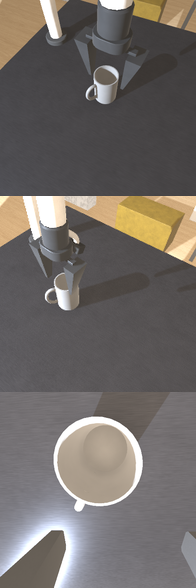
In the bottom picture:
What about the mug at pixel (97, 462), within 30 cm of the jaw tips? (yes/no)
yes
